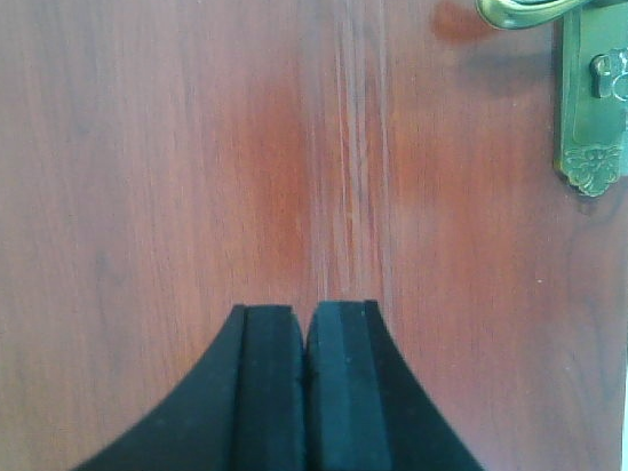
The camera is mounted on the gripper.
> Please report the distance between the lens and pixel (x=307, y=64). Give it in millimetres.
The camera is 432 millimetres from pixel (x=307, y=64).
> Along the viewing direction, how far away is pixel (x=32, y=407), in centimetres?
That's 49.5 centimetres.
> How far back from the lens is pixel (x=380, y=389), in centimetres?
About 8.7 centimetres from the camera.
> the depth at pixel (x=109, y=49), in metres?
0.414 metres or so.
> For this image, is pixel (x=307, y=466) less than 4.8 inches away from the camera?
Yes
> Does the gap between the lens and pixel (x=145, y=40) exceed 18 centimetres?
Yes
